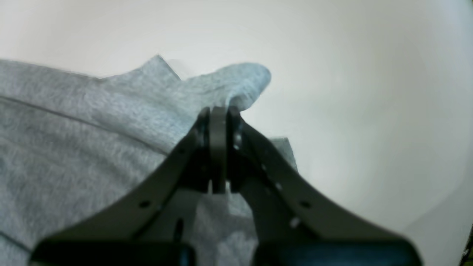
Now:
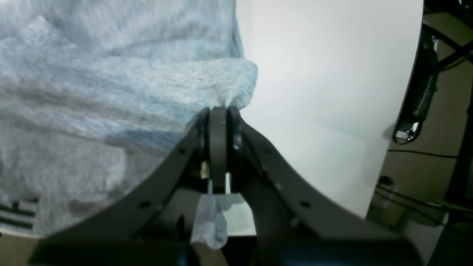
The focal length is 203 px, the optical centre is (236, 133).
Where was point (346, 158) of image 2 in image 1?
out of view
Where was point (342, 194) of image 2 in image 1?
out of view
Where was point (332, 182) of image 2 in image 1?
out of view
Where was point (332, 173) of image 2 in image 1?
out of view
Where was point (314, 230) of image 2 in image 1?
on the gripper
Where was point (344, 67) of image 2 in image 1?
out of view
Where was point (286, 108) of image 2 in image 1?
out of view
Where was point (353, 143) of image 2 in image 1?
out of view
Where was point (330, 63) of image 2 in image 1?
out of view
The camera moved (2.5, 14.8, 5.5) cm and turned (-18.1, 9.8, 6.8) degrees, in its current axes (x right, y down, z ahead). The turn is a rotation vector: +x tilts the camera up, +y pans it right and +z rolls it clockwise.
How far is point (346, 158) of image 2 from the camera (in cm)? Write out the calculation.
In image 1: out of view, so can't triangulate
Depth ≈ 28.9 cm
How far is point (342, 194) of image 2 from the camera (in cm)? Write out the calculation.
In image 1: out of view, so can't triangulate
Depth ≈ 30.1 cm
